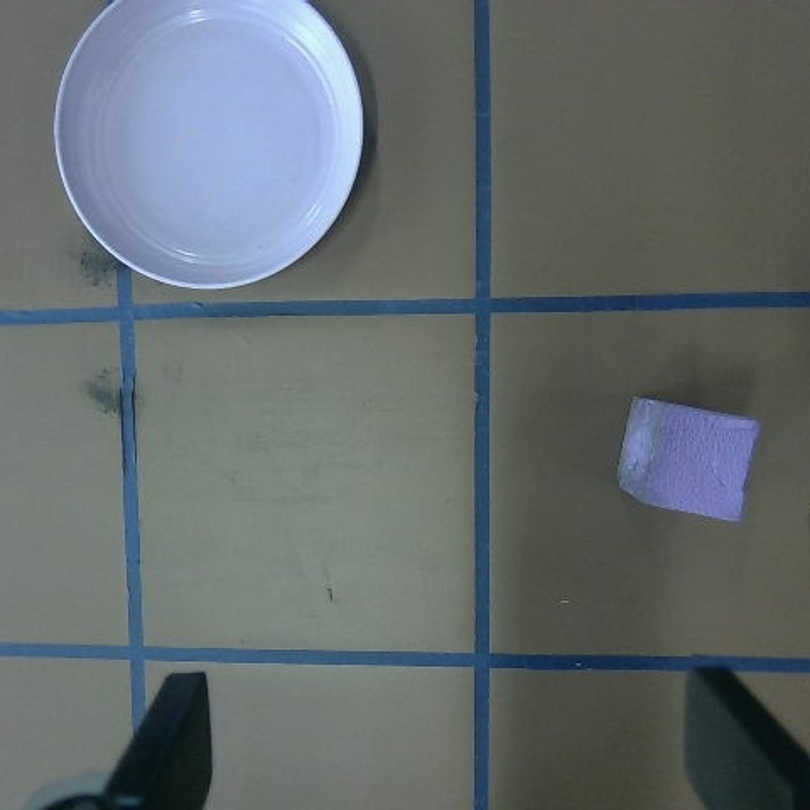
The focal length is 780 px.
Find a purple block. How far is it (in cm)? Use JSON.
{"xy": [685, 459], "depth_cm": 44.1}
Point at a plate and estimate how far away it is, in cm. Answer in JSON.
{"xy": [210, 113], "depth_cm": 50.9}
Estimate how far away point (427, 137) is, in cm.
50.2
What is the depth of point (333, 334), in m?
0.517
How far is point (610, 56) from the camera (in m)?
0.489
